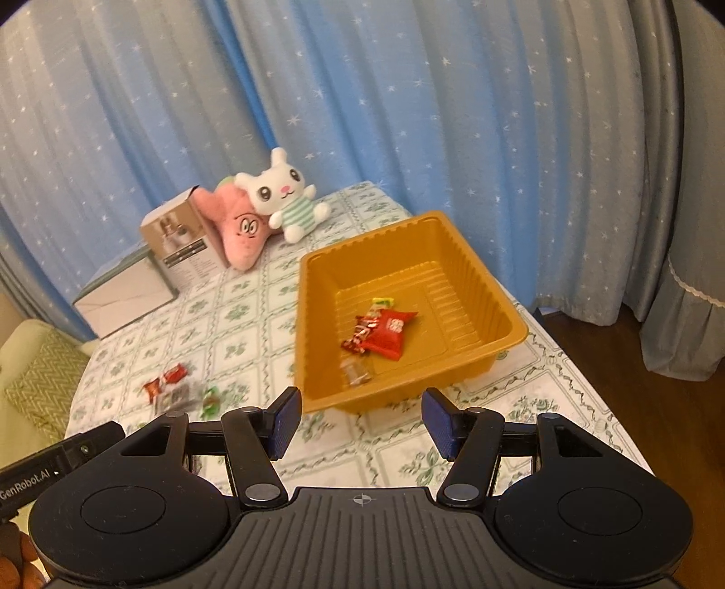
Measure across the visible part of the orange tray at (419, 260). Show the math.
Actual size ≈ 21.3 cm
Opposite edges: (295, 345), (495, 280)
Apparent size = sqrt((495 - 295)^2 + (345 - 280)^2) = 210 px
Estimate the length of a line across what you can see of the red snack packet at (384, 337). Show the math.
Actual size ≈ 5.2 cm
Opposite edges: (379, 353), (395, 310)
Apparent size = sqrt((395 - 379)^2 + (353 - 310)^2) = 46 px
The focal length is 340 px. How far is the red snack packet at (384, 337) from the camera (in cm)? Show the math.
Distance from the camera = focal length * actual size / apparent size = 340 * 5.2 / 46 = 38.4 cm
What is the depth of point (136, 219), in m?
0.880
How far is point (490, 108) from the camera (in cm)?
70.5
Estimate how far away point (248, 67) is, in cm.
60.8
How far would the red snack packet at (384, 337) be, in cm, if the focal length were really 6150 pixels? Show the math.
Distance from the camera = focal length * actual size / apparent size = 6150 * 5.2 / 46 = 695.2 cm
